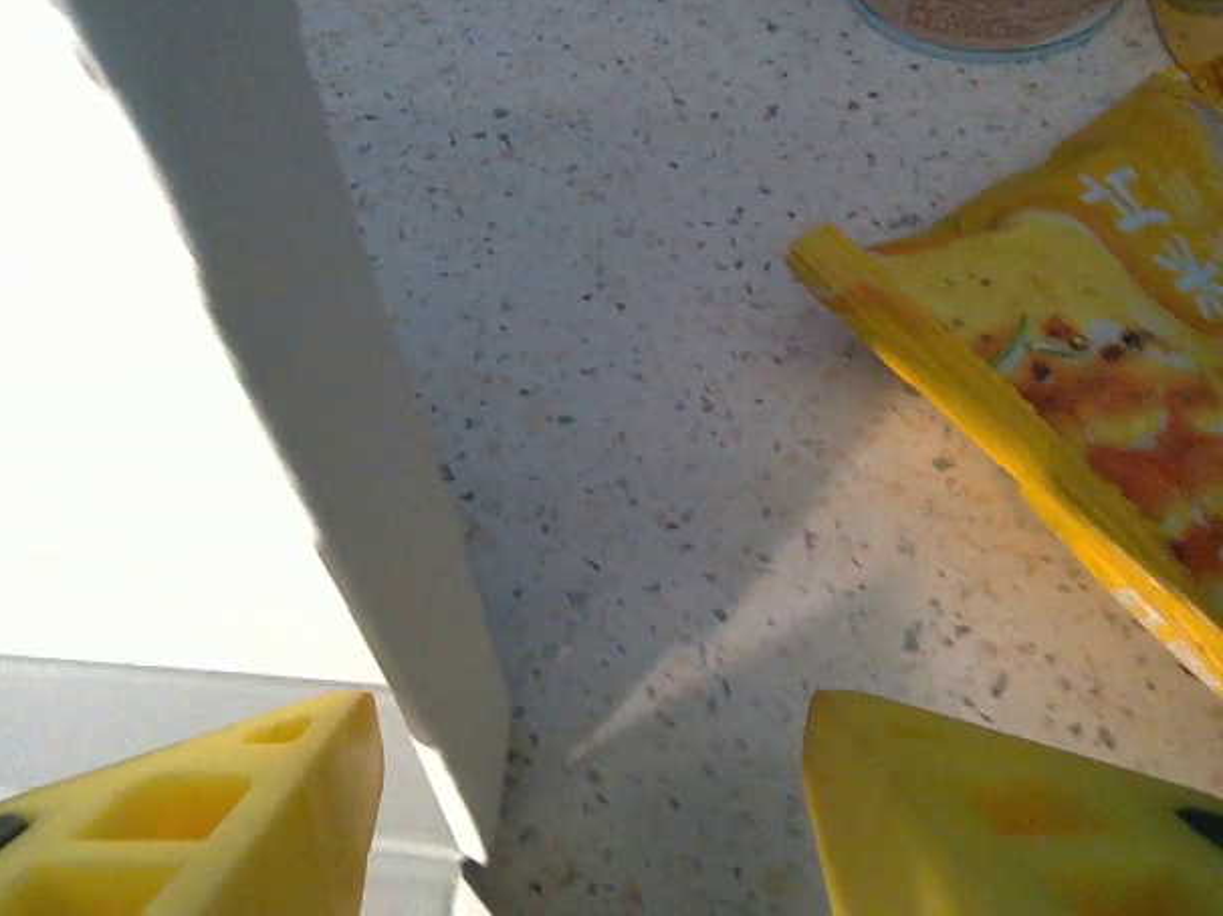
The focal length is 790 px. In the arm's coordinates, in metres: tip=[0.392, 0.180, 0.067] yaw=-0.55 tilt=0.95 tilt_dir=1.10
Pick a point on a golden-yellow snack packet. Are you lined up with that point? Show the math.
Golden-yellow snack packet: at (1054, 311)
Spot straight below the gripper: (624, 773)
Gap right in the image ≈ 0.076 m
Gap up in the image ≈ 0.065 m
Image right, in the arm's axes = (cos(yaw), sin(yaw)) = (cos(-0.55), sin(-0.55)) = (0.853, -0.523)
Image up, in the arm's axes = (-sin(yaw), cos(yaw)) = (0.523, 0.853)
Move = gap right × image right + gap up × image up = 0.076 × (0.853, -0.523) + 0.065 × (0.523, 0.853) = (0.099, 0.016) m
New position = tip + move = (0.392, 0.180) + (0.099, 0.016) = (0.491, 0.196) m
Distance to move = √(0.099² + 0.016²) = 0.100 m
Lined up (within 0.02 m)? 0.100 ≥ 0.02, so no
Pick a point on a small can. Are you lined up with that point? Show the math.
Small can: at (965, 3)
Spot straight below the gripper: (624, 773)
Gap right in the image ≈ 0.091 m
Gap up in the image ≈ 0.169 m
Image right, in the arm's axes = (cos(yaw), sin(yaw)) = (cos(-0.55), sin(-0.55)) = (0.853, -0.523)
Image up, in the arm's axes = (-sin(yaw), cos(yaw)) = (0.523, 0.853)
Move = gap right × image right + gap up × image up = 0.091 × (0.853, -0.523) + 0.169 × (0.523, 0.853) = (0.166, 0.097) m
New position = tip + move = (0.392, 0.180) + (0.166, 0.097) = (0.558, 0.277) m
Distance to move = √(0.166² + 0.097²) = 0.192 m
Lined up (within 0.02 m)? 0.192 ≥ 0.02, so no
